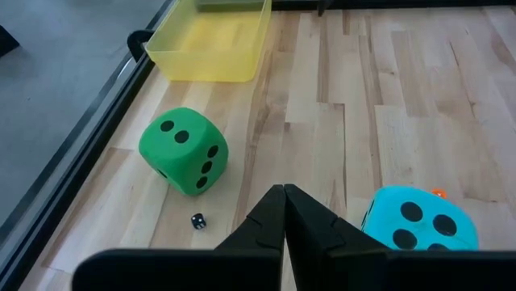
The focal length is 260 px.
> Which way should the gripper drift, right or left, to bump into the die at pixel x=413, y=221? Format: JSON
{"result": "right"}
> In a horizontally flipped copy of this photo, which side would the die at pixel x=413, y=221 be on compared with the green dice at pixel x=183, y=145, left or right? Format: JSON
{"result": "left"}
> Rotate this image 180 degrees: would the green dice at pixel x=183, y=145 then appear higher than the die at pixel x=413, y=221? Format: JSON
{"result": "no"}
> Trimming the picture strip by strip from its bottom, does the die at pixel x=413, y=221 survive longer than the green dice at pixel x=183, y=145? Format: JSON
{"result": "no"}
